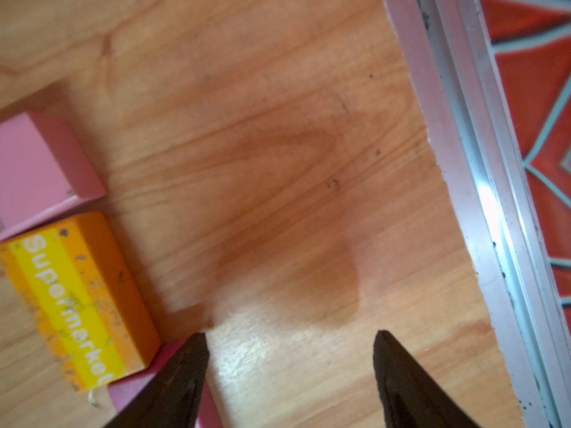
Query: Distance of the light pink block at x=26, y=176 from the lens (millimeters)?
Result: Roughly 79 mm.
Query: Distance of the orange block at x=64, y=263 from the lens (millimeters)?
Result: Roughly 84 mm.
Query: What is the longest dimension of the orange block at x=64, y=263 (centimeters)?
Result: About 5.8 cm, I think.
